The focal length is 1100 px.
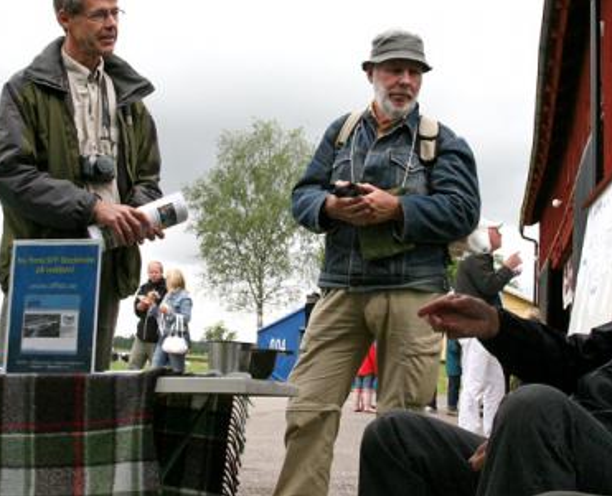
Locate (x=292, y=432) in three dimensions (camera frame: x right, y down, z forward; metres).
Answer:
(-0.05, 0.72, 4.31)

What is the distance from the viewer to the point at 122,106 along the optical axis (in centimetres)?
398

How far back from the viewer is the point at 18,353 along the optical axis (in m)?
2.87

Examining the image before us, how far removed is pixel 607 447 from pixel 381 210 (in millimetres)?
1940

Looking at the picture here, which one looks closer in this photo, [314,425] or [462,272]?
[314,425]

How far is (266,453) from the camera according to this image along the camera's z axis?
9665 millimetres

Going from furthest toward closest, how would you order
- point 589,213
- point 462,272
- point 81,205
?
1. point 589,213
2. point 462,272
3. point 81,205

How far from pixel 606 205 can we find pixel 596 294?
4.60ft

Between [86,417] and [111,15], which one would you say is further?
[111,15]

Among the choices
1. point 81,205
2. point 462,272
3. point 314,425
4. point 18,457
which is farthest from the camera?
point 462,272

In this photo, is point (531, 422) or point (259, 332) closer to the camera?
point (531, 422)

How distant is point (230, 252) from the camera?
62013 mm

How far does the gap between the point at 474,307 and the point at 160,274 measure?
13584 mm

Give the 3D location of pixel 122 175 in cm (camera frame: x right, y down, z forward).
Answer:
(-67, -27, 400)

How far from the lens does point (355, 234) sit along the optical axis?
14.5 feet

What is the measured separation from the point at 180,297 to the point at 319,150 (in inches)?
462

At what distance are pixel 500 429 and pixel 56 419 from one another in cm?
114

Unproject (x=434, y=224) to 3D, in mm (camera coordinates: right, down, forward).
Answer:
(500, -90, 4286)

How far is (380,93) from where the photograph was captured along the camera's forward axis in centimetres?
454

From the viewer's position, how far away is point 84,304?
9.28 feet

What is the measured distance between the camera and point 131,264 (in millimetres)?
3836

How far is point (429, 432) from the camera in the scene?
298cm

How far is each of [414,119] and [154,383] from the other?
2.15 meters
